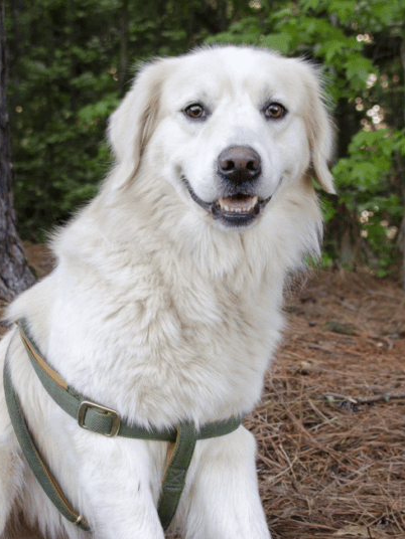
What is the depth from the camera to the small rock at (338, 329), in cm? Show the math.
Edge pixels: (323, 325), (356, 330)
Actual size across the line of sight ~ 21.1 cm
Size in the image = sqrt((356 - 323)**2 + (330 - 325)**2) = 33 px
Focal length ~ 660 px
Depth = focal length * actual size / size in the image = 660 * 21.1 / 33 = 422.0 cm
